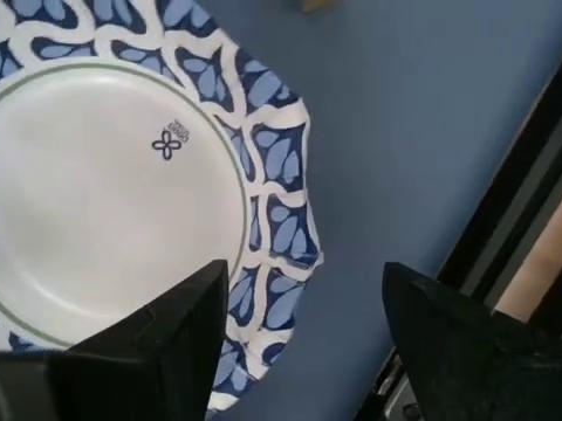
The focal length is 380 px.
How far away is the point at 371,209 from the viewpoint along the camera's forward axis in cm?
18.0

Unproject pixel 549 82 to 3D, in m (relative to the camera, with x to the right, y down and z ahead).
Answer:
(0.119, -0.057, 0.170)

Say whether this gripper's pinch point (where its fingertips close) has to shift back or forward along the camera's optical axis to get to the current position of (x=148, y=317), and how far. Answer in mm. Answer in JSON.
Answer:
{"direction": "back", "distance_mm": 40}

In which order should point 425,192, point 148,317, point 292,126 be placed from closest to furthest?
1. point 148,317
2. point 292,126
3. point 425,192

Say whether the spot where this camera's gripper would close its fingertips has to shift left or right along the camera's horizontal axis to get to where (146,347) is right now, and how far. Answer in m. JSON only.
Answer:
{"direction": "left", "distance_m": 0.028}

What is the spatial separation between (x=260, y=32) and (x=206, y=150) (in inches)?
2.15

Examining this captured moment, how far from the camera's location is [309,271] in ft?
0.45

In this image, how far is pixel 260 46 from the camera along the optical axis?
0.16m

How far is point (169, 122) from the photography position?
6.43 inches

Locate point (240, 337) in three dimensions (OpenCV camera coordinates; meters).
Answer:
(-0.016, 0.051, 0.151)

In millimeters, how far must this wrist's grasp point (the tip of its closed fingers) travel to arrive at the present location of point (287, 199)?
39

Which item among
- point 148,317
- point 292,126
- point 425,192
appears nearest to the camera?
point 148,317

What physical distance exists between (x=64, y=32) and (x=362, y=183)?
0.14 m

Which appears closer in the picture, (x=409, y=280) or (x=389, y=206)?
(x=409, y=280)

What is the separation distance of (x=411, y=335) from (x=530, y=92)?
0.14m

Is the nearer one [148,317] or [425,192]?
[148,317]

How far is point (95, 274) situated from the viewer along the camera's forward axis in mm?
176

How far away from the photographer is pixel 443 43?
167 millimetres

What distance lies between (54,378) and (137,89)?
5.75 inches

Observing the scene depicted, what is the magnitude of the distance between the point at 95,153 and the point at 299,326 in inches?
4.97

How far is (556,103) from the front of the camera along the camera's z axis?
0.533 feet

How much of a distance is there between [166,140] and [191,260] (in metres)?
0.06

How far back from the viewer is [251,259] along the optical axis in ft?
0.55

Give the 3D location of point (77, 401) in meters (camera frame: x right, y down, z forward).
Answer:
(-0.021, 0.019, 0.037)

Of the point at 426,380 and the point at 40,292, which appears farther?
the point at 40,292

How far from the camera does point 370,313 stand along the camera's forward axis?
0.631 ft

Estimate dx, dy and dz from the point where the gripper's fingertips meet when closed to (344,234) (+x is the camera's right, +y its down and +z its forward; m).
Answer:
(0.023, -0.008, 0.073)
